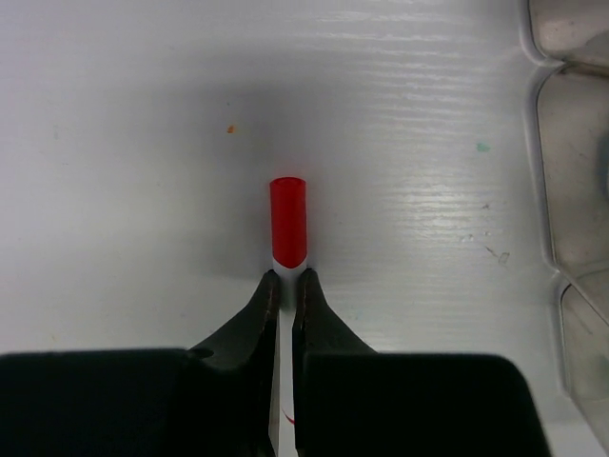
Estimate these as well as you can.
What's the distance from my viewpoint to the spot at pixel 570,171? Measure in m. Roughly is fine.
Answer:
0.12 m
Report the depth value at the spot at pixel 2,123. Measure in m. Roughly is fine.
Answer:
0.12 m
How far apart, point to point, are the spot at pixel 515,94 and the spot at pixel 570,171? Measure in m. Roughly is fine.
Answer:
0.03 m
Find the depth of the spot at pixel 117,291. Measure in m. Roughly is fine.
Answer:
0.16 m
